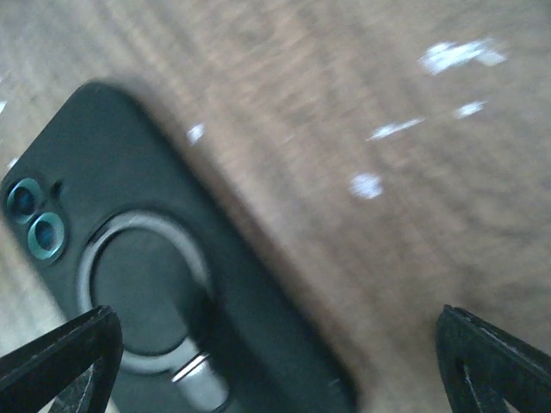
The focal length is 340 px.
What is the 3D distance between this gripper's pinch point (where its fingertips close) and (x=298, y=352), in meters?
0.012

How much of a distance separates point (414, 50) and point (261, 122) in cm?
5.3

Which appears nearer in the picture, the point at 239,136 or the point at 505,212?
the point at 505,212

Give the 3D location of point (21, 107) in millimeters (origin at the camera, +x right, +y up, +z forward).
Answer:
(-114, 45, 150)

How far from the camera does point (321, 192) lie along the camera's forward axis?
0.359ft

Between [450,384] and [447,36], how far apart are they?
99mm

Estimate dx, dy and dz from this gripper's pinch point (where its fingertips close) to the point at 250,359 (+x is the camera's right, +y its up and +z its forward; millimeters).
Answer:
(-9, -13, 9)

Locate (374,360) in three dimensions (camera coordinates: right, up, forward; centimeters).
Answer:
(3.1, -4.8, 10.4)

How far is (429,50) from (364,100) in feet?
0.077

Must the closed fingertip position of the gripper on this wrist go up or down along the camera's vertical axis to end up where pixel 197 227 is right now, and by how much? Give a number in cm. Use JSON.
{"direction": "up", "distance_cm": 2.7}

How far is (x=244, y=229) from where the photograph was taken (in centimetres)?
11.7

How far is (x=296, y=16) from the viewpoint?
0.372 ft

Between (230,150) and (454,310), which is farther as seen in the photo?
(230,150)

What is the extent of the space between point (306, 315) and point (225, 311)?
2.6 centimetres

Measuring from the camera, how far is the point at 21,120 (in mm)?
150

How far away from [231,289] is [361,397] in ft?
0.174

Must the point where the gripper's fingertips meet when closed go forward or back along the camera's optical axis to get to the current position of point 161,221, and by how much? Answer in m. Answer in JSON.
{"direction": "forward", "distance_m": 0.020}

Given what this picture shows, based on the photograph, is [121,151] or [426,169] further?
[121,151]

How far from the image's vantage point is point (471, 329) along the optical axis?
3.10 inches

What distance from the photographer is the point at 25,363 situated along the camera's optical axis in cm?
6.3

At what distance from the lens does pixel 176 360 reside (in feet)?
0.364

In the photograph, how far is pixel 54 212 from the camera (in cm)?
12.8

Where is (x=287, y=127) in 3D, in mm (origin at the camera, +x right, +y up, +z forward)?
(4, 27, 113)

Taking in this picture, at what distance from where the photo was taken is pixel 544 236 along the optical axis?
91 mm

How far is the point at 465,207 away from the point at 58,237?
5.58 inches
